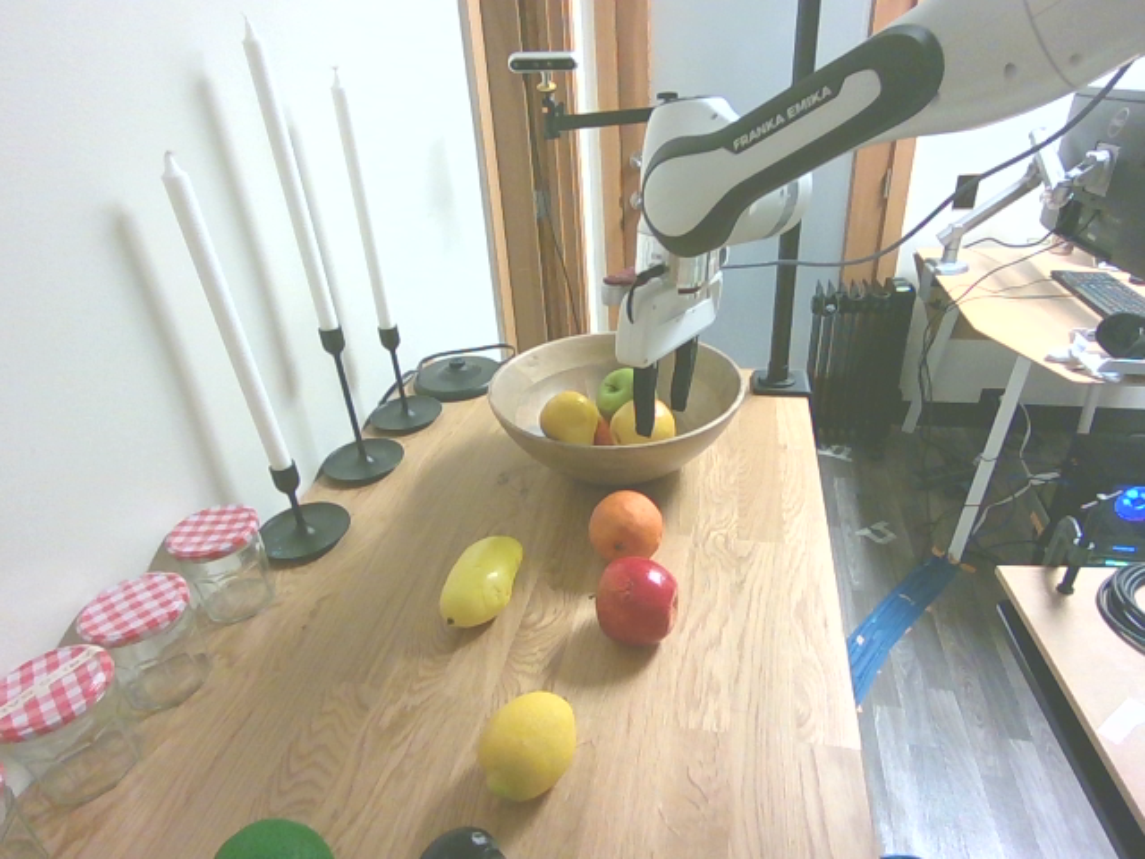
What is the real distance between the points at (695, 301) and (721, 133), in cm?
26.1
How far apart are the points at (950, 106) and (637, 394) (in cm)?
40.2
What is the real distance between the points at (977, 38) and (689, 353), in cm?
43.5
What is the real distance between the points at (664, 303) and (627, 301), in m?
0.050
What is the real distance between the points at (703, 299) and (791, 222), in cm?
16.8
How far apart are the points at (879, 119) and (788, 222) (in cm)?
17.5
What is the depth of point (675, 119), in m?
0.675
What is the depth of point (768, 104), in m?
0.533
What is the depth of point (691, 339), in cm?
83.6
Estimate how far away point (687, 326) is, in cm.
79.8
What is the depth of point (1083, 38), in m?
0.436
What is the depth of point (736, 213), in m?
0.577
